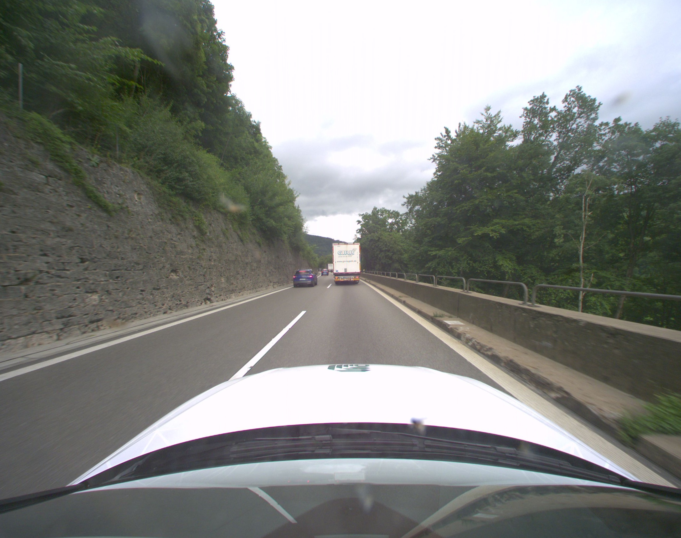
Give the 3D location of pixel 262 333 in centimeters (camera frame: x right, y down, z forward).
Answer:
(-202, 158, 623)

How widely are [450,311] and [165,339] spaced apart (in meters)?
7.48

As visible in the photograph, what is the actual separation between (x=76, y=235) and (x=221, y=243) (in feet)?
25.0

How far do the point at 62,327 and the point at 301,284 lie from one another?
53.1 feet

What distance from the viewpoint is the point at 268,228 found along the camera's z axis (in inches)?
900

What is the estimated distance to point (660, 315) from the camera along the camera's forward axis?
29021mm

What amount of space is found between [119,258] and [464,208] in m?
25.1

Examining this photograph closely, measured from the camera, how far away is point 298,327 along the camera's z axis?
22.1 ft

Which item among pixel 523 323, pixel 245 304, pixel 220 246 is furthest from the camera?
pixel 220 246

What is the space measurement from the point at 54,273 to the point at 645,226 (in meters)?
41.7

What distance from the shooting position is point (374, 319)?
761 centimetres

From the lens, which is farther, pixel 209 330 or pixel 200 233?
pixel 200 233

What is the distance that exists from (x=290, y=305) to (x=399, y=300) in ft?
16.0

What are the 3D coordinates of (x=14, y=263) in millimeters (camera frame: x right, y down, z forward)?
(-6575, -82, 5062)

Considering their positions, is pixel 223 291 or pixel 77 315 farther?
pixel 223 291

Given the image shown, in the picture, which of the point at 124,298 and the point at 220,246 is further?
the point at 220,246

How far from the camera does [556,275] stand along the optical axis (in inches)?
1077

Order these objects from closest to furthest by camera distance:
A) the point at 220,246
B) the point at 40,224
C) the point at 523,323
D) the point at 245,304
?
the point at 523,323
the point at 40,224
the point at 245,304
the point at 220,246

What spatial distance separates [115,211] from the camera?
25.4 ft

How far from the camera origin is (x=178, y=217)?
34.8 feet

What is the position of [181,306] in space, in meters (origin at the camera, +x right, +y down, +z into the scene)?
(-6.09, 1.44, 9.50)

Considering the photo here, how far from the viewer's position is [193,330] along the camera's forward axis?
6586mm

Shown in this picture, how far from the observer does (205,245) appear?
12316 mm
